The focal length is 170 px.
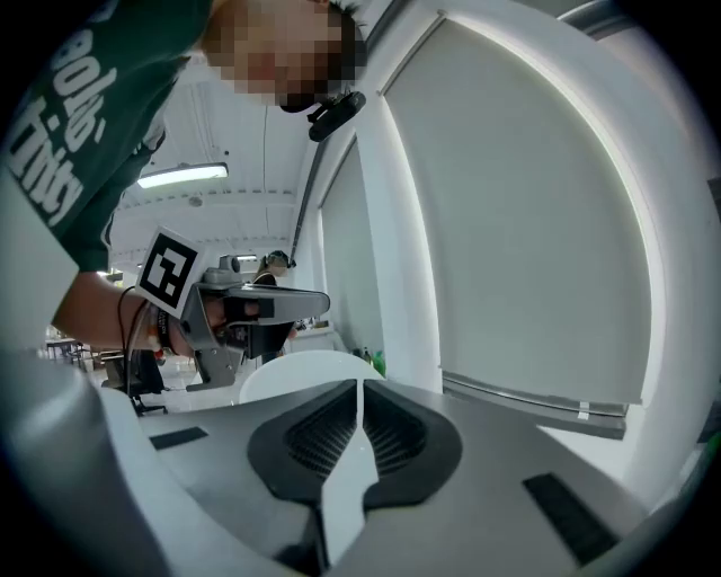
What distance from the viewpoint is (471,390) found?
24.01 inches

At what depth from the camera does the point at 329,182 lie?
1766 mm

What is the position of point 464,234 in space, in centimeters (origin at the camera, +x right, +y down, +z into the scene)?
(41.5, -21.7, 59.4)

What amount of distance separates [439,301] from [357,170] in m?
1.251

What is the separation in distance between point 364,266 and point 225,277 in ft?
3.986

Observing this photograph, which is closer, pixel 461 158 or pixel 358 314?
pixel 461 158

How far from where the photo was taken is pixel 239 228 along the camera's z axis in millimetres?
2867

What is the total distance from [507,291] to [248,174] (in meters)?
2.744

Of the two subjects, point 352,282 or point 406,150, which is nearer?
point 406,150

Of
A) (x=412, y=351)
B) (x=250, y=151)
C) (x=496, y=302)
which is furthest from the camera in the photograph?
(x=250, y=151)

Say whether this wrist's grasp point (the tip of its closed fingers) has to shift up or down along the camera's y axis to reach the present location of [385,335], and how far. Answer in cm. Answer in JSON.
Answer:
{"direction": "down", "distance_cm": 18.3}

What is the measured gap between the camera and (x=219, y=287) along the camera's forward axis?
13.2 centimetres

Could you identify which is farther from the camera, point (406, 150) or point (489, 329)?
point (406, 150)

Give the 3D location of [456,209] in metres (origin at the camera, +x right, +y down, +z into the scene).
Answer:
(0.398, -0.332, 0.605)

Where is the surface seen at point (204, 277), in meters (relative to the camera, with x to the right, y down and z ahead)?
(-0.151, -0.012, 0.131)

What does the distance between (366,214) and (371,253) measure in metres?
0.302

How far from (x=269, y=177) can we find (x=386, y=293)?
2.286 metres

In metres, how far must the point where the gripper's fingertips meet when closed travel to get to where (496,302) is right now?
0.631

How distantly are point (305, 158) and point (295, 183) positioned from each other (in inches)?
26.26

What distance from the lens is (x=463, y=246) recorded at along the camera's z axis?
23.87 inches

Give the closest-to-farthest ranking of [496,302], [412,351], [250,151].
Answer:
1. [496,302]
2. [412,351]
3. [250,151]

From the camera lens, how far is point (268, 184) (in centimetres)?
199.9

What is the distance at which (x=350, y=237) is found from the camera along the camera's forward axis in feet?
4.932

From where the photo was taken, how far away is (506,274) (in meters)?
0.467

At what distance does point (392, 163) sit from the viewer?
2.475 ft

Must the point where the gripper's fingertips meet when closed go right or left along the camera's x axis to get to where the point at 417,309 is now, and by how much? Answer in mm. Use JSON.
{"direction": "right", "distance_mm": 258}

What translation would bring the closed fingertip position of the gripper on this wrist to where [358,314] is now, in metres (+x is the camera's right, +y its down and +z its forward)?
(-0.003, 0.173, 1.396)
